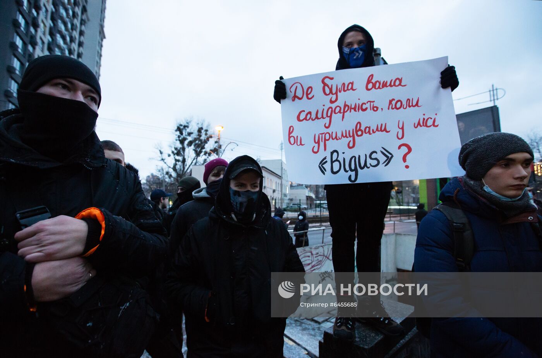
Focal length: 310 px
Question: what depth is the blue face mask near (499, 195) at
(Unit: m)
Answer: Roughly 1.09 m.

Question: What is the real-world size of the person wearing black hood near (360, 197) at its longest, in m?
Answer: Roughly 1.56 m.

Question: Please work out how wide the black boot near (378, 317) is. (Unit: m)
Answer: Roughly 0.10 m.

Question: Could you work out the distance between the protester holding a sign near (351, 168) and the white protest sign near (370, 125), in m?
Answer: Roughly 0.24 m.

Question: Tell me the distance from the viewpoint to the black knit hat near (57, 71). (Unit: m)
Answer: Roughly 0.93 m.

